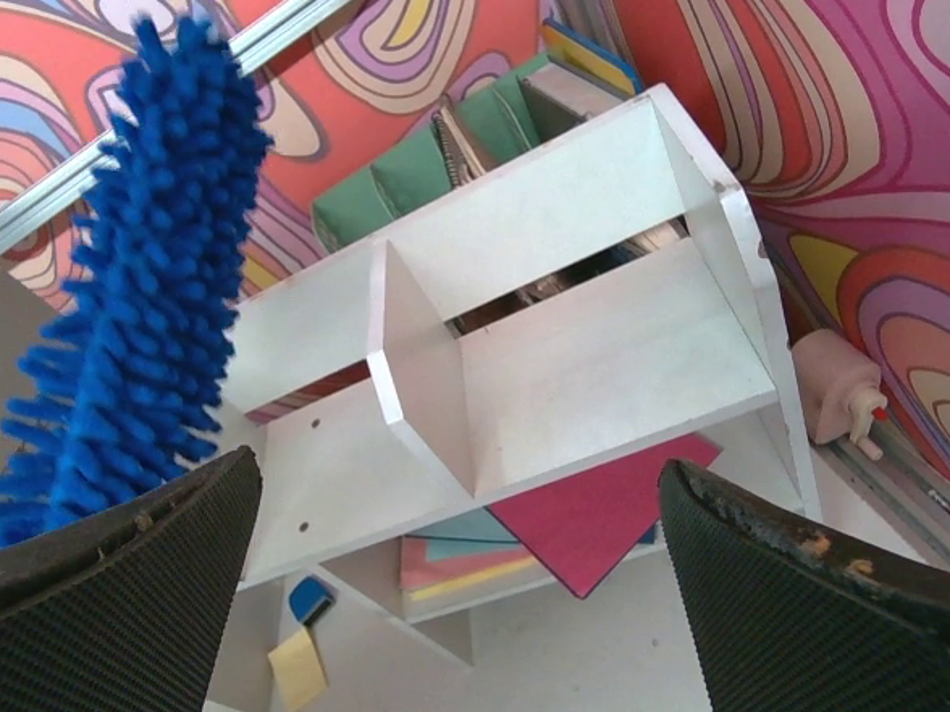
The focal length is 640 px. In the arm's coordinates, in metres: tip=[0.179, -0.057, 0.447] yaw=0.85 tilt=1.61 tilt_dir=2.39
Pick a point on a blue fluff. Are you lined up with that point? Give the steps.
Blue fluff: pixel (131, 367)
Where the gripper would land if lowered vertically: (672, 706)
Gap right in the picture ≈ -0.138 m
Gap up in the picture ≈ 0.086 m
Picture right, in the arm's axes = (cos(yaw), sin(yaw)) = (cos(0.85), sin(0.85)) = (0.660, 0.751)
Picture up, in the arm's axes = (-sin(yaw), cos(yaw)) = (-0.751, 0.660)
Move = gap right · picture right + gap up · picture up = -0.138 · (0.660, 0.751) + 0.086 · (-0.751, 0.660) = (-0.156, -0.047) m
New position = tip + move = (0.179, -0.057) + (-0.156, -0.047) = (0.023, -0.104) m
Length of the move = √((-0.156)² + (-0.047)²) = 0.163 m
Lined up (within 0.02 m)? 0.163 ≥ 0.02, so no
